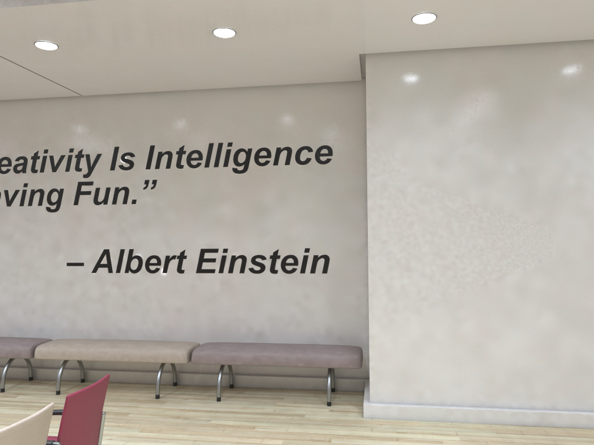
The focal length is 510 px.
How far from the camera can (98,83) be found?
585cm

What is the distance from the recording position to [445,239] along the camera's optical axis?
488 cm

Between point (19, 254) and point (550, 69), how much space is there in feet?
20.9

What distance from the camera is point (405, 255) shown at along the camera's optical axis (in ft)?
16.2

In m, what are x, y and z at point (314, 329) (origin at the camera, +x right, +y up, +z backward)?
(0.20, -1.22, -5.89)

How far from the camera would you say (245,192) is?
6064 millimetres

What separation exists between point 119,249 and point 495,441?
15.0ft

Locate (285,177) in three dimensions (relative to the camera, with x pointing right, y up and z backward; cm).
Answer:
(-14, 53, -600)

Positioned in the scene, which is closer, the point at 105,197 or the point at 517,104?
the point at 517,104

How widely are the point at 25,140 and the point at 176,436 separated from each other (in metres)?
4.28

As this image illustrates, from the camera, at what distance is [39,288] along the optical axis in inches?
254

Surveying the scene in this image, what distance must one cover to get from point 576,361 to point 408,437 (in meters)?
1.70

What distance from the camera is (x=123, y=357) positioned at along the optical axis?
222 inches

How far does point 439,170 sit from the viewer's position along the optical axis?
490 cm

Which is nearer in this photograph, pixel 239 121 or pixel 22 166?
pixel 239 121

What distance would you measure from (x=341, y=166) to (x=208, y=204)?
1.64m

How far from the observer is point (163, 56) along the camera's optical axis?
5011mm

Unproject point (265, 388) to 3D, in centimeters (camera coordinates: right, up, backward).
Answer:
(-36, -190, -589)

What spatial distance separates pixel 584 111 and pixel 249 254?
3.72 m

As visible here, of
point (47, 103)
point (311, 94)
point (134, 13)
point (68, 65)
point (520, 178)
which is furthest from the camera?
point (47, 103)

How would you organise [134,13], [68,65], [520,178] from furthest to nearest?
1. [68,65]
2. [520,178]
3. [134,13]

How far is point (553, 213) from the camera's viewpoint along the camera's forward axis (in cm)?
474

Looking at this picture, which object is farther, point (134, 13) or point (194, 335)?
point (194, 335)
